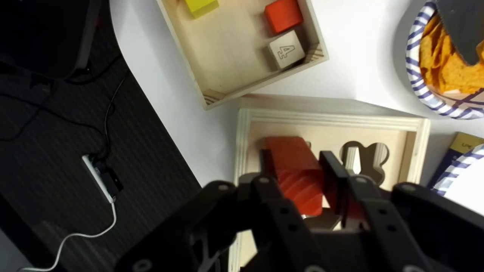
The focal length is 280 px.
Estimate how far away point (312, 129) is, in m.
0.208
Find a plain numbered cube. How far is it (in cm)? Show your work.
Location: (286, 50)
Opposite edges: (273, 56), (300, 43)
Size in pixels = sqrt((300 - 273)**2 + (56 - 43)**2) = 30 px
Actual size ~ 3.1 cm
Depth = focal length * actual size / size in pixels = 280 * 3.1 / 30 = 28.9 cm
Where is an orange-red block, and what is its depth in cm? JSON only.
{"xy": [297, 155], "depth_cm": 17.3}
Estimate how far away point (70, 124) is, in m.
1.161
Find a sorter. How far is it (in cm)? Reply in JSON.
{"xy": [332, 120], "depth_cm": 20.2}
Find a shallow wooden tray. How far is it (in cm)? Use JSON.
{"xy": [230, 96], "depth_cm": 27.7}
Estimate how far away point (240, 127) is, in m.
0.203
